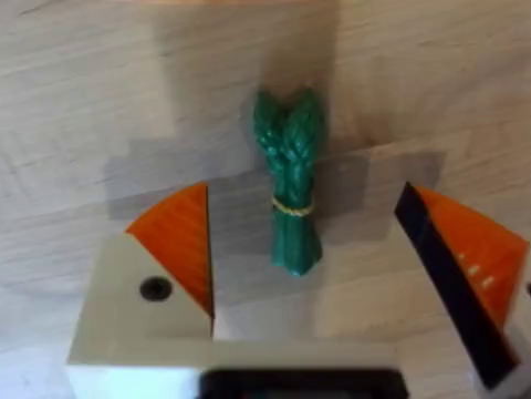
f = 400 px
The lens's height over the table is 8 inches.
